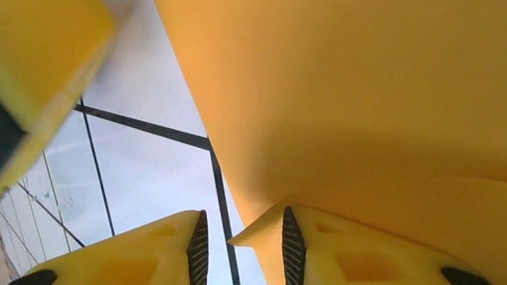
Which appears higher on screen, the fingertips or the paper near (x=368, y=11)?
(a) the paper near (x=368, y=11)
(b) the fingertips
a
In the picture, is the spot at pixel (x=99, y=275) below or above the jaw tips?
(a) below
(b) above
a
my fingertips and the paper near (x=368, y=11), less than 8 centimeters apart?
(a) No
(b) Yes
b
